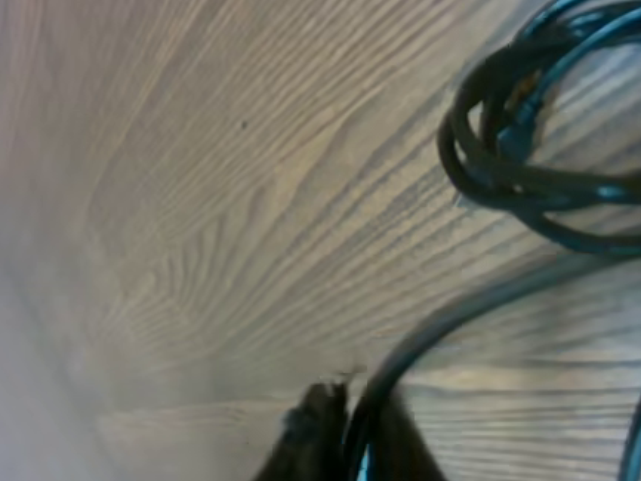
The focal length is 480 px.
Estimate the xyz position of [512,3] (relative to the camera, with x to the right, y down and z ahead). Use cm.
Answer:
(6.0, -7.4, 14.3)

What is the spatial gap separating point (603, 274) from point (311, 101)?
5.44 inches

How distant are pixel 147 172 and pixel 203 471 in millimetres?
312

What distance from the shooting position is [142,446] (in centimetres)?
61.6

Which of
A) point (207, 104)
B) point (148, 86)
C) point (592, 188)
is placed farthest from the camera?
point (148, 86)

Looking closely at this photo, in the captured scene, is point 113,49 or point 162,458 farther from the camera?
point 162,458

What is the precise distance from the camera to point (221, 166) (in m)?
0.283

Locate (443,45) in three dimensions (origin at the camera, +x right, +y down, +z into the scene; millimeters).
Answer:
(43, -68, 163)

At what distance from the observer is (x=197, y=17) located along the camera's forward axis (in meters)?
0.252

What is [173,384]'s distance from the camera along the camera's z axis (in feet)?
1.512

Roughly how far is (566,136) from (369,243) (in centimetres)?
10.0

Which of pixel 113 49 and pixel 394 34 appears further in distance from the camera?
pixel 113 49

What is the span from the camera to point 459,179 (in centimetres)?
10.6

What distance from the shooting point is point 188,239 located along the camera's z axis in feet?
1.120

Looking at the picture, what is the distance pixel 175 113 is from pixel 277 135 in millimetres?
92

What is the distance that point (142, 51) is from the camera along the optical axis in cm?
29.9

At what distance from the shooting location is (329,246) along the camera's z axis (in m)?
0.241
